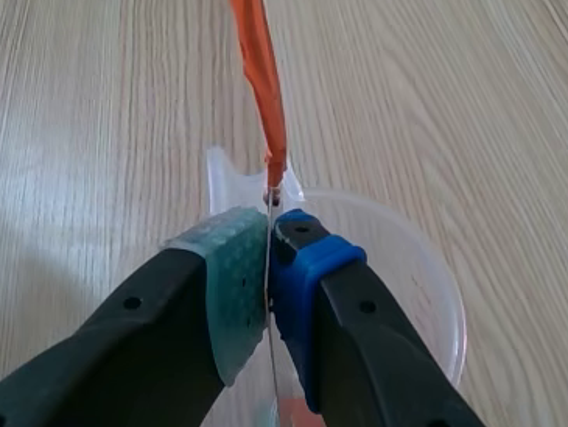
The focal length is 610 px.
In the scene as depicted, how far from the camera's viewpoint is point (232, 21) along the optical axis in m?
0.399

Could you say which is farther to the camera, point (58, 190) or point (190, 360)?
point (58, 190)

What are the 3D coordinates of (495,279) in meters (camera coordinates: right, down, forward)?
(0.092, 0.029, 0.258)

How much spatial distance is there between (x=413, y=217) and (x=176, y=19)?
0.224 metres

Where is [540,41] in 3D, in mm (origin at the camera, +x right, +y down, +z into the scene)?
(146, -98, 336)

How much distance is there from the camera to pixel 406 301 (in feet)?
0.852

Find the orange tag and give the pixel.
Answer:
(248, 5)

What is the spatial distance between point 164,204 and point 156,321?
0.238m

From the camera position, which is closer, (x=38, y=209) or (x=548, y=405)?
(x=548, y=405)

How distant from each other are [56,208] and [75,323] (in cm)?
7.4

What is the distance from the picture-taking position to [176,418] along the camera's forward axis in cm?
9.4

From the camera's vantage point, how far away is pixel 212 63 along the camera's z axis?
37.8cm

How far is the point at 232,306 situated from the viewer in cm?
11.2

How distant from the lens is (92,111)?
0.372 m

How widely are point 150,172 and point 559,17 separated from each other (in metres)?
0.250

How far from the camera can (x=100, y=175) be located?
0.340m

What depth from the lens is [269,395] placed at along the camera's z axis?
9.77 inches

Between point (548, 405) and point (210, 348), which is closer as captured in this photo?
point (210, 348)

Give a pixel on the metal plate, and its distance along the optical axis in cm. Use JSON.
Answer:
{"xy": [271, 388], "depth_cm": 25.0}
